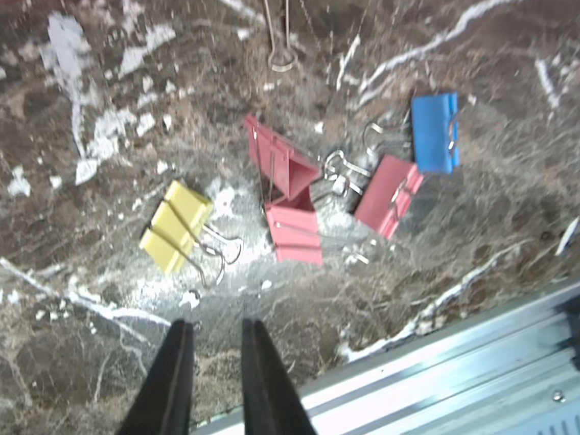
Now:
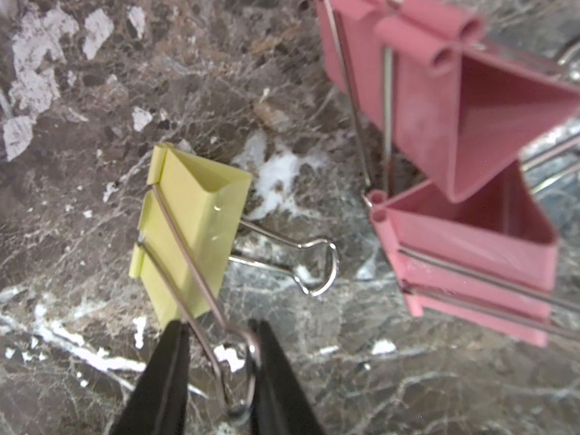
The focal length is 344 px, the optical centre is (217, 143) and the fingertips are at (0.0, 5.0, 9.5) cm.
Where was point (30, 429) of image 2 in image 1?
[40, 376]
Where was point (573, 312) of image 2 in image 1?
[336, 260]
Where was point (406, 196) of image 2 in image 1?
[277, 202]
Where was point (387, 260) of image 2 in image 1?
[269, 240]
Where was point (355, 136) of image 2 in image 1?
[259, 182]
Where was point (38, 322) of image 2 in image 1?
[69, 288]
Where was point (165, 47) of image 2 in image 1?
[179, 135]
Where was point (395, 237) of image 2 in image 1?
[272, 219]
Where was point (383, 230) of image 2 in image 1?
[268, 216]
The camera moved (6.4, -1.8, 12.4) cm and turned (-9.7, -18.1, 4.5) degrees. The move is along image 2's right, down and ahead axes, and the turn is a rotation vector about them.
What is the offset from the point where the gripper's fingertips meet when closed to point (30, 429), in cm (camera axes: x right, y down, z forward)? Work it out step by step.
Same point in image 1: (40, 376)
Lens distortion: small
Corrected for the turn = (40, 376) rotated by (9.7, 18.1, -4.5) degrees = (184, 290)
Parallax in x = 184 - 30 = 154 px
Pixels from centre = 184 - 217 = -33 px
Depth = (focal length × move right - pixels from centre × move ahead) / parallax = (344 × 6.4 - (-33) × 12.4) / 154 = (2201.6 - (-409.2)) / 154 = 2610.8 / 154 = 17.0 cm
Right of the camera ≈ -9.3 cm
Down from the camera ≈ 13.3 cm
Offset = (right, down, depth) - fingertips = (-9.3, 13.3, 17.0) - (0.0, 5.0, 9.5) = (-9.3, 8.3, 7.5) cm
Between the fingers? no
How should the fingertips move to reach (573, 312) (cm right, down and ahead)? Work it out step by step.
Same point in image 1: (336, 260)
Lens distortion: small
Corrected for the turn = (336, 260) rotated by (9.7, 18.1, -4.5) degrees = (477, 197)
Parallax in y = 197 - 312 = -115 px
Pixels from centre = 197 - 143 = 54 px
Depth = (focal length × move down - pixels from centre × move ahead) / parallax = (344 × (-1.8) - 54 × 12.4) / (-115) = (-619.2 - 669.6) / (-115) = -1288.8 / (-115) = 11.2 cm
Right of the camera ≈ 11.7 cm
Down from the camera ≈ 5.2 cm
Offset = (right, down, depth) - fingertips = (11.7, 5.2, 11.2) - (0.0, 5.0, 9.5) = (11.7, 0.2, 1.7) cm
Between the fingers? no
